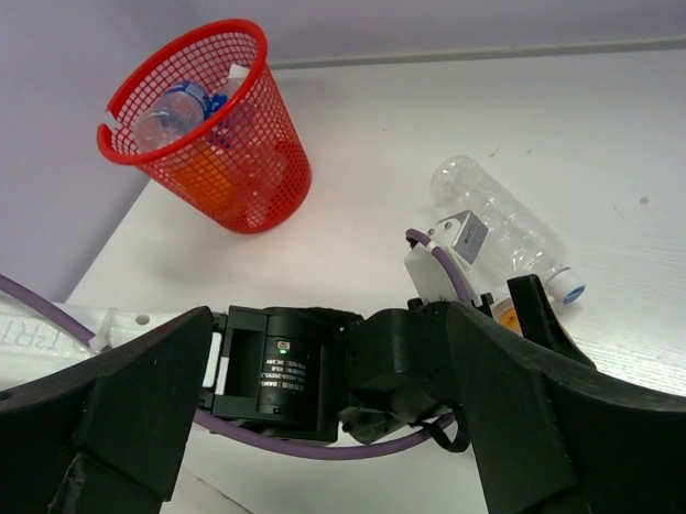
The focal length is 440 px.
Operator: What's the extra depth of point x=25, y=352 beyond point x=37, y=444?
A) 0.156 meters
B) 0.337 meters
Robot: A
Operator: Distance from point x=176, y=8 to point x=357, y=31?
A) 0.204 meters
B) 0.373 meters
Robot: B
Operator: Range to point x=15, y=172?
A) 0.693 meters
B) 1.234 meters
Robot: A
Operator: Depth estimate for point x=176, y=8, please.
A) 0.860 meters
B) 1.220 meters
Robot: A
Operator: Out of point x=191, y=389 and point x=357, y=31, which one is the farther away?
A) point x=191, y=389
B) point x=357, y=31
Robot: B
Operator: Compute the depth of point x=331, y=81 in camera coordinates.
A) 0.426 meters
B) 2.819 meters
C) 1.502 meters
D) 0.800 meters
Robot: D
